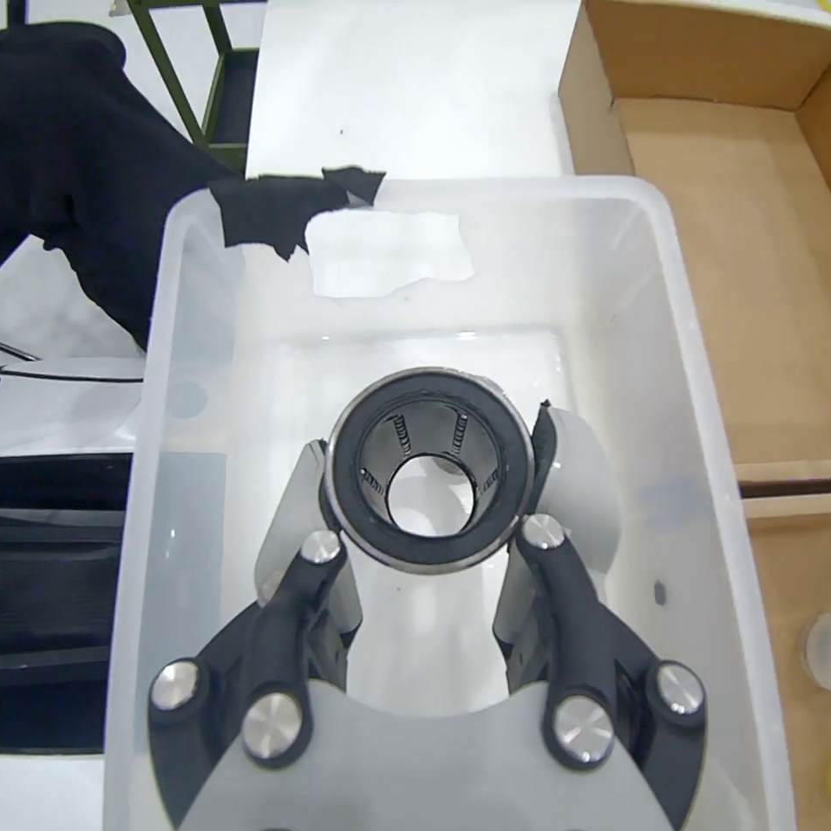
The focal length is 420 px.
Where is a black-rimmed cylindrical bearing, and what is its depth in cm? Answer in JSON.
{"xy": [429, 387], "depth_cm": 11.1}
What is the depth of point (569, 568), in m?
0.082
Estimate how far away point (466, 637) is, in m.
0.206
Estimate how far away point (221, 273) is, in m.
0.178
